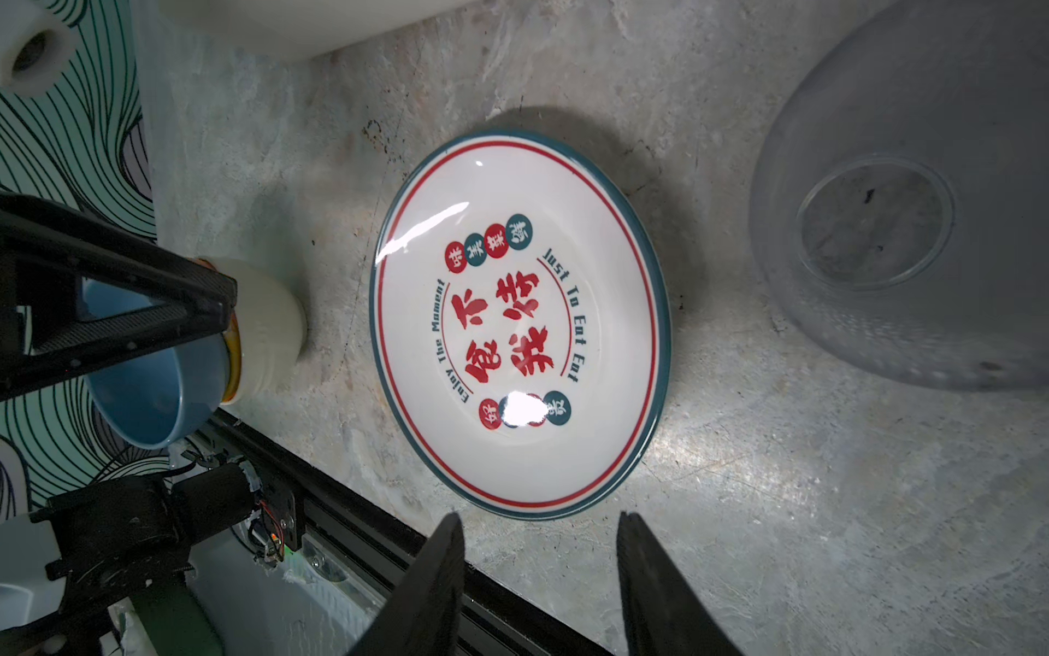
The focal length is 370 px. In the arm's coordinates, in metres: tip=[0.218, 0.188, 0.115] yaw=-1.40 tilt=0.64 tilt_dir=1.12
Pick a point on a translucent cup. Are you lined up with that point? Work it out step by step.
Translucent cup: at (908, 228)
Going straight down, the gripper lands at: (634, 420)
Error right in the picture ≈ 0.090 m
Error up in the picture ≈ 0.077 m
Picture right, in the arm's axes = (cos(yaw), sin(yaw)) = (cos(-1.40), sin(-1.40)) = (0.170, -0.985)
Picture up, in the arm's axes = (-sin(yaw), cos(yaw)) = (0.985, 0.170)
Move = error right × picture right + error up × picture up = 0.090 × (0.170, -0.985) + 0.077 × (0.985, 0.170) = (0.091, -0.076) m
New position = tip + move = (0.218, 0.188) + (0.091, -0.076) = (0.309, 0.112) m
Length of the move = √(0.091² + (-0.076)²) = 0.119 m
Lined up (within 0.02 m)? 0.119 ≥ 0.02, so no
